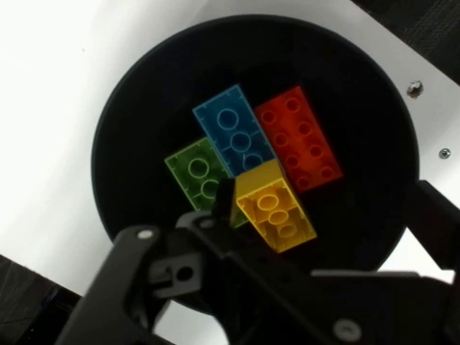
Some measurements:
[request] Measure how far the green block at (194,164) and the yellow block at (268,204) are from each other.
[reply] 6.6 cm
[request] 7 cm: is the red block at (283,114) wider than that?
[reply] no
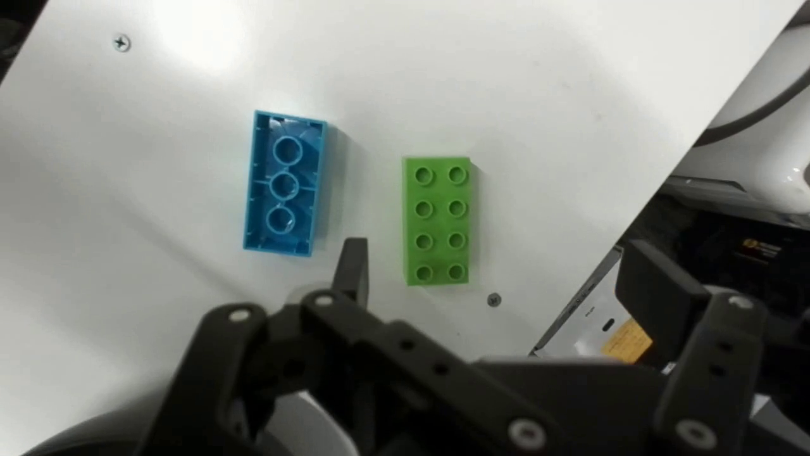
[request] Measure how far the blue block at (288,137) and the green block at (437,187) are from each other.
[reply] 7.4 cm
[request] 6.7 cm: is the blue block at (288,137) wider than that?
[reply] no
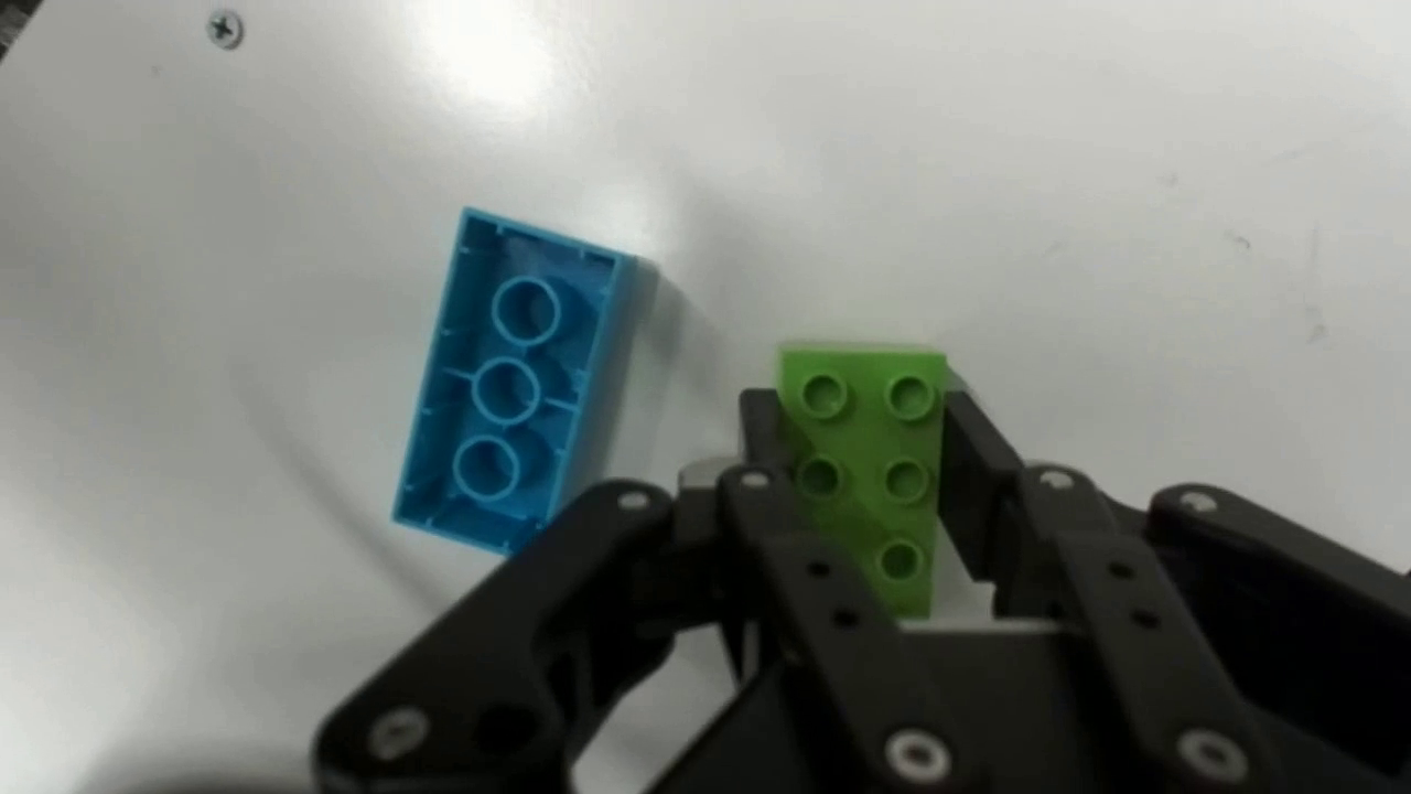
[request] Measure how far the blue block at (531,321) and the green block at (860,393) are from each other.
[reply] 6.7 cm
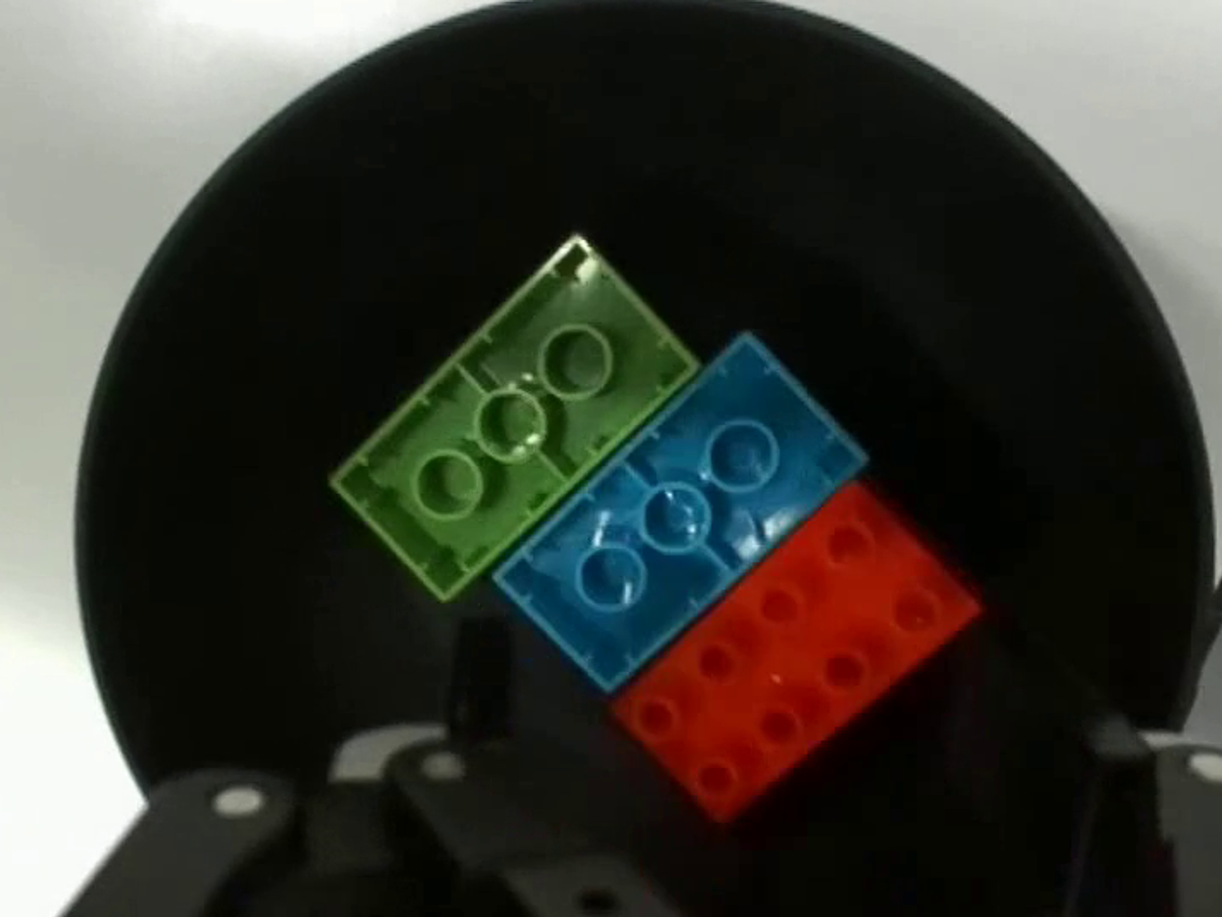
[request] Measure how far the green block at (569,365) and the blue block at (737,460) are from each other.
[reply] 3.3 cm
